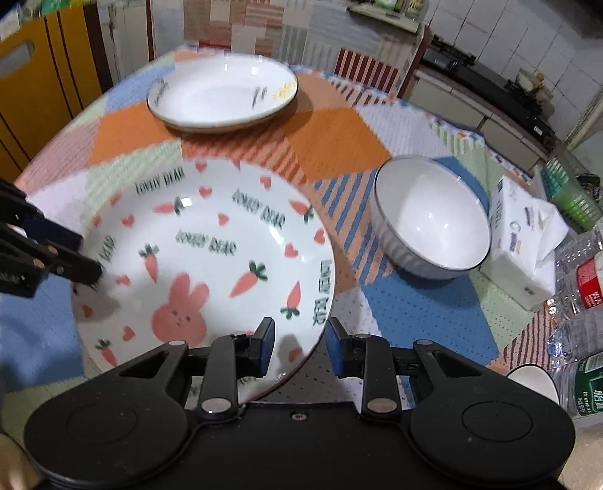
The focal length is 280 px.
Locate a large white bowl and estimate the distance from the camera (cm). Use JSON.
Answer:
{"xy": [430, 225], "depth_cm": 26.5}

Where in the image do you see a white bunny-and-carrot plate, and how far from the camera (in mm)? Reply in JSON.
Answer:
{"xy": [211, 264], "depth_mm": 203}

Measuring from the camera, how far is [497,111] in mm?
850

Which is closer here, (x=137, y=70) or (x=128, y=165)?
(x=128, y=165)

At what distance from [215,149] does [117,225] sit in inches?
5.84

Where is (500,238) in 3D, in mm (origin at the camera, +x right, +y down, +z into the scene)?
(209, -24, 238)

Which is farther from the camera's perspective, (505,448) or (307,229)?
(307,229)

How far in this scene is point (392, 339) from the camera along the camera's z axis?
22.2cm

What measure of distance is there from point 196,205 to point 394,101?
1.251ft

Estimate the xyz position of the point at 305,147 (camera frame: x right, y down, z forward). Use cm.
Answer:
(0.7, -13.3, 31.2)

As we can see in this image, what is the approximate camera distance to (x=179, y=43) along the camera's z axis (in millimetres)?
1056

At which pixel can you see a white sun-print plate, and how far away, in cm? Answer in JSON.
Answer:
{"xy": [222, 94], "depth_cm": 34.4}

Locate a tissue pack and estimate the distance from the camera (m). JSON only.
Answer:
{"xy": [524, 241], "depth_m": 0.228}

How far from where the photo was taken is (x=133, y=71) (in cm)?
127.6

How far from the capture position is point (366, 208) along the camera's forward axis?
0.923 ft

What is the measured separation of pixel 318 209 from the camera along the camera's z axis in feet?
0.892

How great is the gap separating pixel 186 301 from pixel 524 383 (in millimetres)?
279

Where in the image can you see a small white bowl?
[531,381]

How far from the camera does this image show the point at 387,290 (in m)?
0.242

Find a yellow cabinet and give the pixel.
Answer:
[38,75]

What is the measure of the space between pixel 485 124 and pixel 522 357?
1.116m

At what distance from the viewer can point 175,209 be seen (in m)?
0.208

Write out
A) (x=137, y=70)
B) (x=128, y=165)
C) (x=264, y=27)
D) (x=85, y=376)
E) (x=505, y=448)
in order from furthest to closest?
1. (x=137, y=70)
2. (x=264, y=27)
3. (x=128, y=165)
4. (x=85, y=376)
5. (x=505, y=448)
